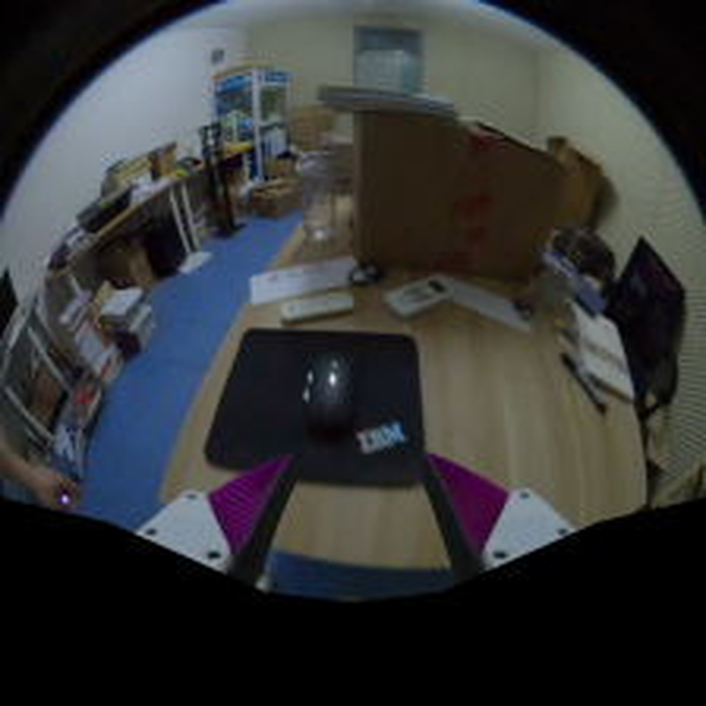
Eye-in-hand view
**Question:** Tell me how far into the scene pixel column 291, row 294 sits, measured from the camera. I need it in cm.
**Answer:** 47.1 centimeters, roughly.

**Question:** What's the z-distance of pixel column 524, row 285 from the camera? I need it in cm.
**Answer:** Close to 52.5 centimeters.

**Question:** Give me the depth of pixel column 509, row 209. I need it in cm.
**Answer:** Around 39.6 centimeters.

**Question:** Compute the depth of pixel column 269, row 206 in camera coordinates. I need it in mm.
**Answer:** 2212 millimeters, roughly.

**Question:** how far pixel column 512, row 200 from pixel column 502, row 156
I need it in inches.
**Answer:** Around 3.6 inches.

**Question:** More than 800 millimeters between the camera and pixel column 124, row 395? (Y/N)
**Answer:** Y

